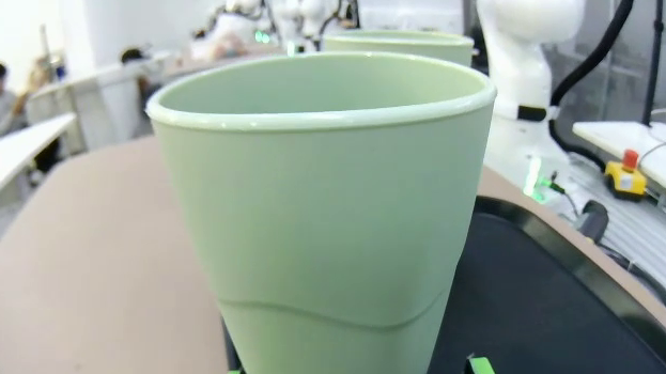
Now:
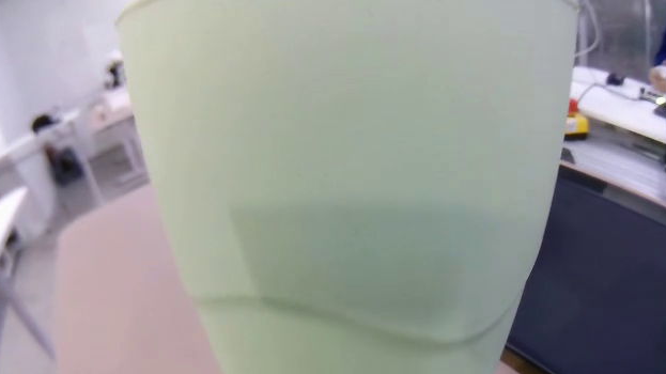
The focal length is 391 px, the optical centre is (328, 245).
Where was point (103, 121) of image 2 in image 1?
[179, 67]
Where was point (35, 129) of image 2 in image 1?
[124, 60]
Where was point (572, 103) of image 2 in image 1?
[630, 157]
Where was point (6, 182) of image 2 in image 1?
[89, 102]
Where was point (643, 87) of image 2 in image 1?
out of view
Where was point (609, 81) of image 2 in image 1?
out of view
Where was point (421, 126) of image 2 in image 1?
out of view
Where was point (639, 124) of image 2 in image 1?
out of view
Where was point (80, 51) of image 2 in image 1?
out of view
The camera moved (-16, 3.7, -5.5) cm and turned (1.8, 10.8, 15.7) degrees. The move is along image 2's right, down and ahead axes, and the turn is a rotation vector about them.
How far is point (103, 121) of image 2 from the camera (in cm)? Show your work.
Same point in image 1: (179, 67)
Lens distortion: too large to triangulate
Estimated depth ~ 150.2 cm
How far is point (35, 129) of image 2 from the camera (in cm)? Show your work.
Same point in image 1: (124, 60)
Lens distortion: too large to triangulate
Estimated depth ~ 210.3 cm
